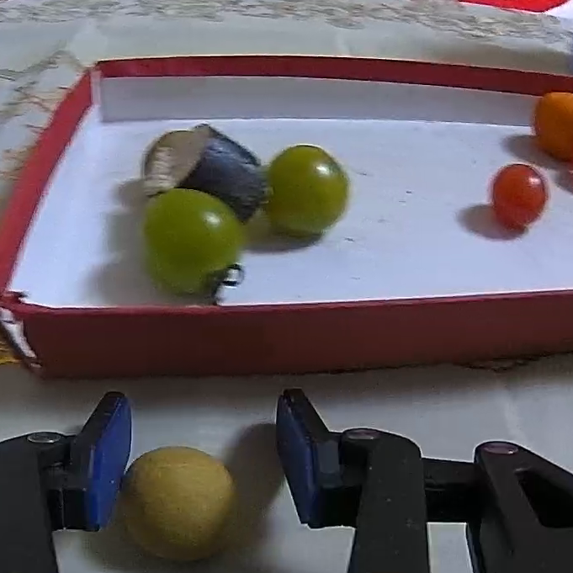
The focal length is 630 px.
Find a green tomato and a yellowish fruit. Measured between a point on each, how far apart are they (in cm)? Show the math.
Green tomato: at (305, 185), depth ≈ 22.8 cm
Yellowish fruit: at (175, 507), depth ≈ 12.2 cm
Offset in the image plane ≈ 8.8 cm
Depth offset = 22.8 − 12.2 = 10.6 cm
Total distance = √(offset in the image plane² + depth offset²) = √(8.8² + 10.6²) = 13.8 cm
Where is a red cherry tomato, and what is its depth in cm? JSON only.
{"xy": [516, 188], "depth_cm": 23.6}
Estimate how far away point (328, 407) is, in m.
0.173
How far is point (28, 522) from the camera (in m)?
0.074
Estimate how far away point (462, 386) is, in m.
0.178
